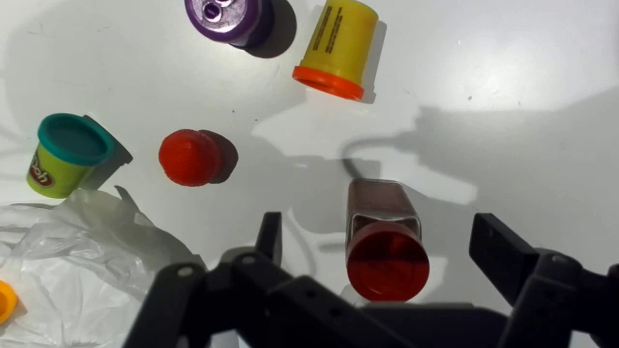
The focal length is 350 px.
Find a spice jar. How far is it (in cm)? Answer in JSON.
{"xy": [388, 264], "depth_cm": 19.2}
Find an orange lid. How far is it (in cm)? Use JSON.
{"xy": [321, 80], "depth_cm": 22.6}
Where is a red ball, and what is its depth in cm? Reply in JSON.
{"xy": [190, 152], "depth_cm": 25.2}
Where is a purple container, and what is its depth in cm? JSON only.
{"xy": [233, 22], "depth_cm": 21.1}
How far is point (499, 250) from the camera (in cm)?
13.7
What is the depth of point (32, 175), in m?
0.27
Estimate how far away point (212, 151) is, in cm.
26.8
